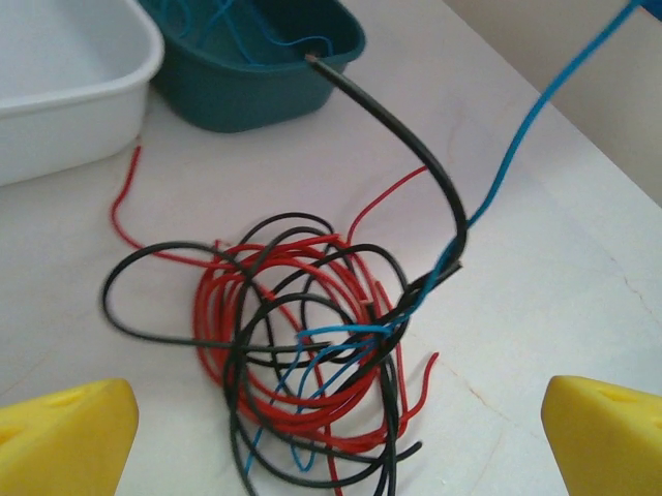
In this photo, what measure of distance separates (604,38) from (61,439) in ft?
2.23

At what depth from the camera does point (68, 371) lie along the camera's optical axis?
0.590 feet

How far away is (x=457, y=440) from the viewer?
0.756ft

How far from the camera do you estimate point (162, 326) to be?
206 millimetres

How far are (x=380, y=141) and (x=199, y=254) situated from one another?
0.20m

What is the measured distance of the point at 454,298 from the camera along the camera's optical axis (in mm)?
290

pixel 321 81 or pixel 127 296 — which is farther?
pixel 321 81

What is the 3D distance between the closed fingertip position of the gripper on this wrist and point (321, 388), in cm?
12.2

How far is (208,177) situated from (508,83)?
44.7cm

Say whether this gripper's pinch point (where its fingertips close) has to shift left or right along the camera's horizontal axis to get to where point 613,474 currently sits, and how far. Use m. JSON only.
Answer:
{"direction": "right", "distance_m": 0.048}

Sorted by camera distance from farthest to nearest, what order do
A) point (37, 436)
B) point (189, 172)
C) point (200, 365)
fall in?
point (189, 172), point (200, 365), point (37, 436)

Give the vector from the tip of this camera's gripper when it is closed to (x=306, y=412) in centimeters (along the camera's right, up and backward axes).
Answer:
(-1.4, -4.9, -11.3)

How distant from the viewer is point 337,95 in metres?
0.37

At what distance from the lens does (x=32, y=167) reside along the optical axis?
0.675ft

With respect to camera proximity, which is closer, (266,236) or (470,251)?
(266,236)

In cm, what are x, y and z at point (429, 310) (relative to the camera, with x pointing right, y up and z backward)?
(6.7, -4.3, -27.6)

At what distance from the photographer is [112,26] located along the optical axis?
25.7 centimetres

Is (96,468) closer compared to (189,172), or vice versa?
(96,468)

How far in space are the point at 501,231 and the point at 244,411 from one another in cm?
26.5

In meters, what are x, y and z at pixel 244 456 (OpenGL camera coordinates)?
(-0.040, -0.097, -0.187)

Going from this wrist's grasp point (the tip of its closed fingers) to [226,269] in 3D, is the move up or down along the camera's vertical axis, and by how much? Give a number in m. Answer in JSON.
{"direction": "up", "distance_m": 0.023}

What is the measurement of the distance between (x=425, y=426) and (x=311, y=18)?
33.2cm

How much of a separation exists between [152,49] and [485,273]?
0.888 feet

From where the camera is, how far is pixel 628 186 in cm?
50.0

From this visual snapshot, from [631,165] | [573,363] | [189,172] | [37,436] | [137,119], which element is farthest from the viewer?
[631,165]

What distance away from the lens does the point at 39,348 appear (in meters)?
0.18

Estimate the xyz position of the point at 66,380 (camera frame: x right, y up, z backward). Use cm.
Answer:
(-11.7, -5.9, -17.8)
